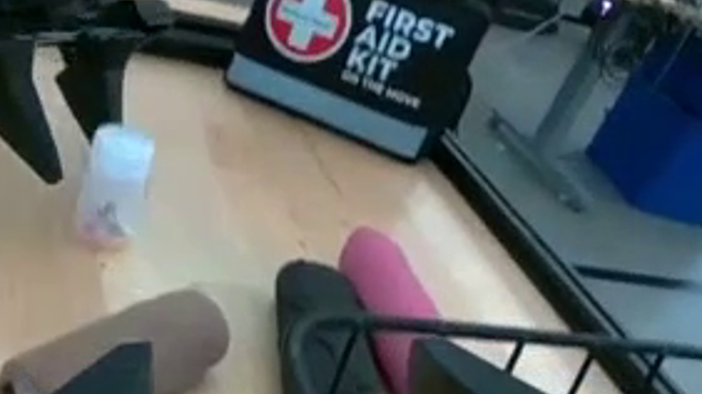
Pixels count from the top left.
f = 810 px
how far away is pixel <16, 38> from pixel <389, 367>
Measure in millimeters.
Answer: Roughly 247 millimeters in a straight line.
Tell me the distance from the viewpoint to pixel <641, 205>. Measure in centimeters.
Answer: Maybe 329.7 centimeters.
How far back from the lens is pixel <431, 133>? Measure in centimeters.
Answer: About 65.3 centimeters.
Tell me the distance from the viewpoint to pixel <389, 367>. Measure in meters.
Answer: Roughly 0.403 meters.
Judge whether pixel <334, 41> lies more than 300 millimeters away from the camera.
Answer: Yes.
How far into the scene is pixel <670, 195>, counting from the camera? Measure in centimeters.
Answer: Close to 326.5 centimeters.
